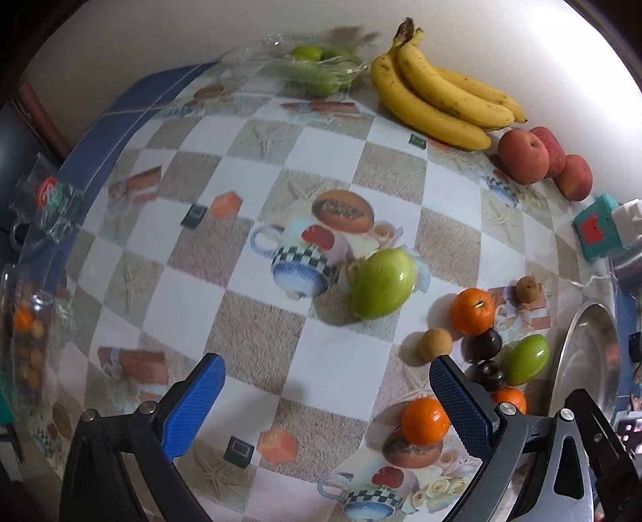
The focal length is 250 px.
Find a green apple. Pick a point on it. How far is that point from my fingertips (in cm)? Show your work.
Where the fingertips would meet: pixel (324, 346), depth ~ 13.1 cm
Green apple: pixel (384, 281), depth ~ 15.4 cm
Forward = object depth - fingertip depth = 15.4 - 13.1 = 2.3 cm
Right of the fingertips ~ 3.8 cm
Down from the fingertips ~ -3.5 cm
Total distance = sqrt(forward**2 + right**2 + down**2) = sqrt(2.3**2 + 3.8**2 + (-3.5)**2) = 5.7 cm
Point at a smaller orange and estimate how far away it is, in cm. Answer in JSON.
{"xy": [424, 419], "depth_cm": 13.4}
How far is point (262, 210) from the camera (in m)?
0.20
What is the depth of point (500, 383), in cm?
14.8
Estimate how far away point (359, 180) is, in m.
0.21
